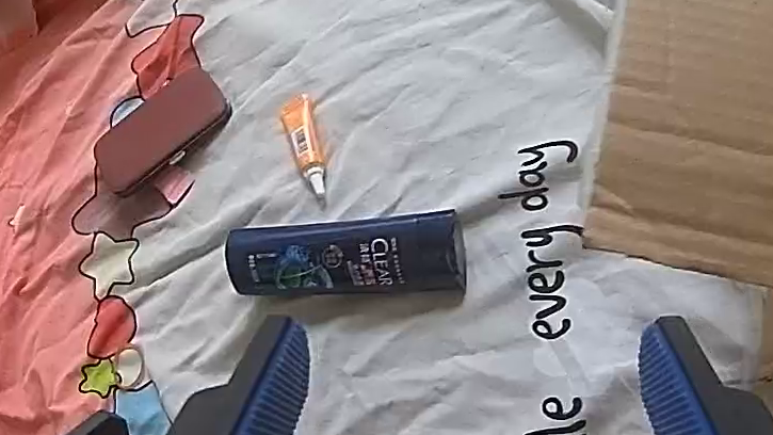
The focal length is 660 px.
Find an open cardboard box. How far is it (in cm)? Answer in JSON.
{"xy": [738, 93], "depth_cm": 17.9}
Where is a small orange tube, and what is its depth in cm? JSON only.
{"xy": [301, 137], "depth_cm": 40.9}
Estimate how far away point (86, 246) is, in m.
0.42
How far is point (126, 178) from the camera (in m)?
0.41
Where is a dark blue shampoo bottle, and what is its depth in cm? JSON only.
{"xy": [347, 253], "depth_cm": 34.1}
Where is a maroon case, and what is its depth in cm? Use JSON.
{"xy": [160, 131], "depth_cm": 42.8}
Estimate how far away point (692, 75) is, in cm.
18.2
